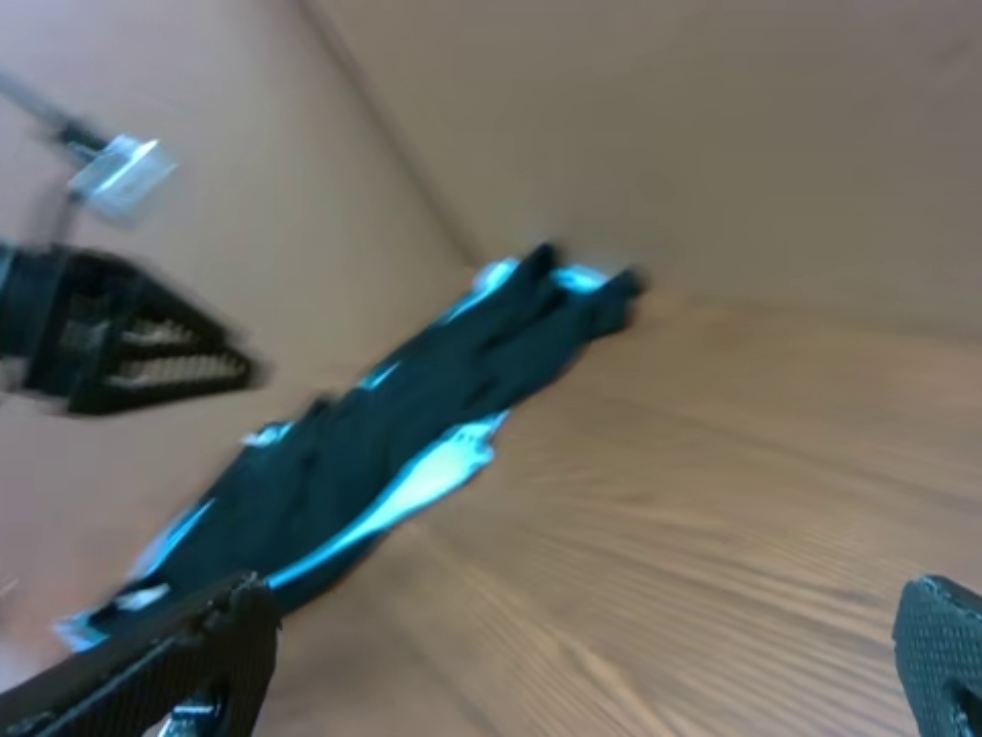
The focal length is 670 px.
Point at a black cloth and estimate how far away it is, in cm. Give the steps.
Position in the image: (297, 484)
Edge pixels: (96, 630), (571, 291)
Apparent size = sqrt((571 - 96)^2 + (630 - 291)^2) = 584 px
True size ≈ 59.7 cm
Distance = focal length * true size / apparent size = 670 * 59.7 / 584 = 68.5 cm
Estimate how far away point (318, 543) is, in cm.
62.4
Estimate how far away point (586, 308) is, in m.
0.765
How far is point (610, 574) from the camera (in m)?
0.482
